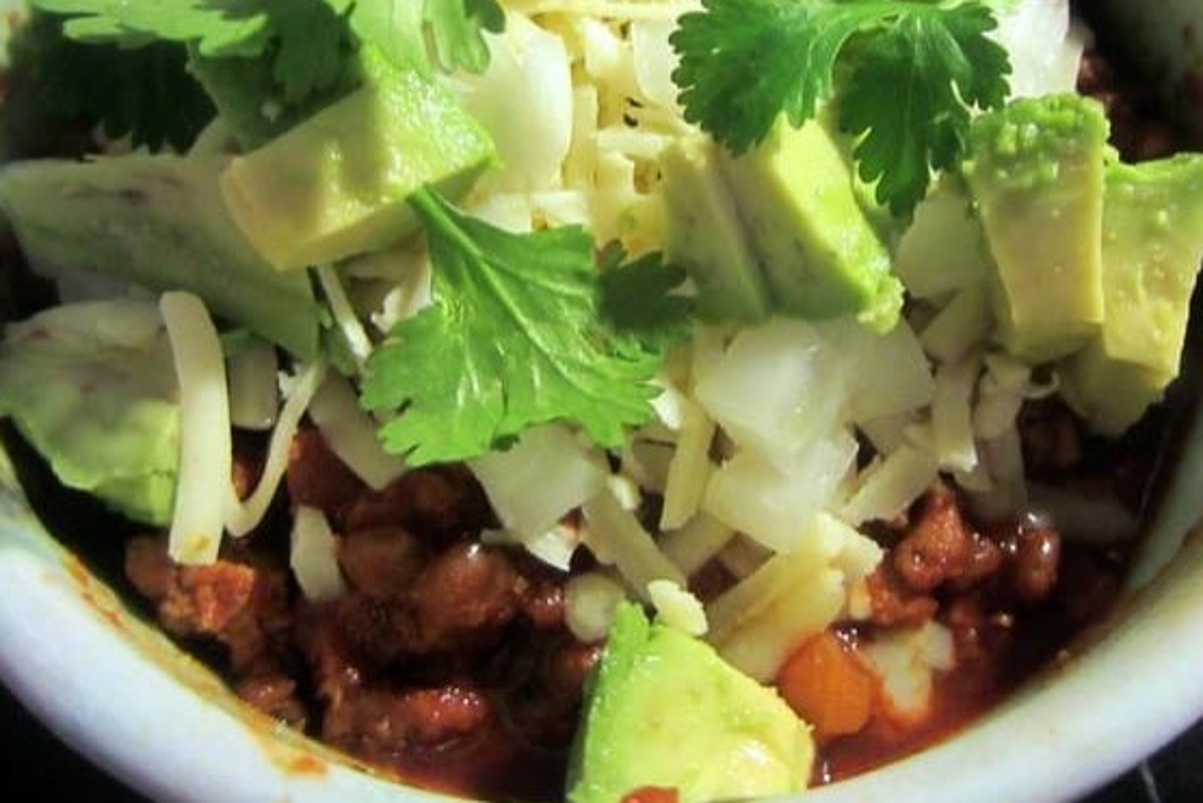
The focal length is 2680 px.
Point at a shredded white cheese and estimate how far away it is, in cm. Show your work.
Location: (197, 431)
Edges: (193, 295), (202, 563)
Apparent size = √((202 - 193)² + (563 - 295)²) = 268 px
Actual size ≈ 2.1 cm
Distance from the camera = focal length × actual size / apparent size = 2680 × 2.1 / 268 = 21.0 cm
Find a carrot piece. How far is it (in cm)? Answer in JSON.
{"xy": [827, 687], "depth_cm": 21.0}
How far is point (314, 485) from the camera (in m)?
0.213
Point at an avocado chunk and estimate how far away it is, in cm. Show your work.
Location: (156, 237)
Edges: (3, 169), (314, 308)
Apparent size = √((314 - 3)² + (308 - 169)²) = 341 px
Actual size ≈ 2.7 cm
Distance from the camera = focal length × actual size / apparent size = 2680 × 2.7 / 341 = 21.2 cm
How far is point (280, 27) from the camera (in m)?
0.204
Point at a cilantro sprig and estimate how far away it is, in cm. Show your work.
Location: (851, 50)
Edges: (678, 50), (1007, 55)
Apparent size = √((1007 - 678)² + (55 - 50)²) = 329 px
Actual size ≈ 2.6 cm
Distance from the camera = focal length × actual size / apparent size = 2680 × 2.6 / 329 = 21.2 cm
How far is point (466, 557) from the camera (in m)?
0.208
